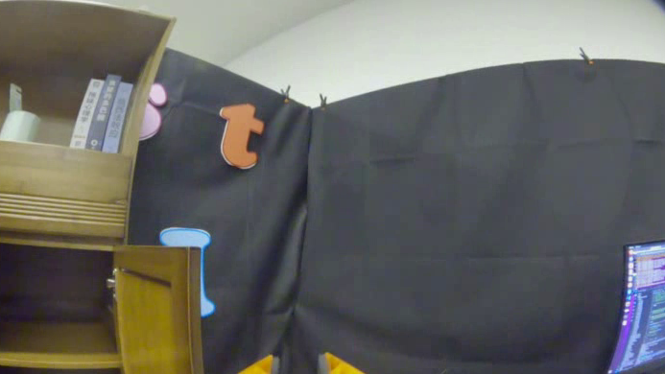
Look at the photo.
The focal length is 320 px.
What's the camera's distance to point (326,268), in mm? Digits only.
963
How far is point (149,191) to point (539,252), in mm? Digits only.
1049
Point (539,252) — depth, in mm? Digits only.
655
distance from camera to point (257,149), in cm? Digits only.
108.0
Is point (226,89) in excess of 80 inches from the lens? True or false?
False.
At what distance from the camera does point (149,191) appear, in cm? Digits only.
73.1
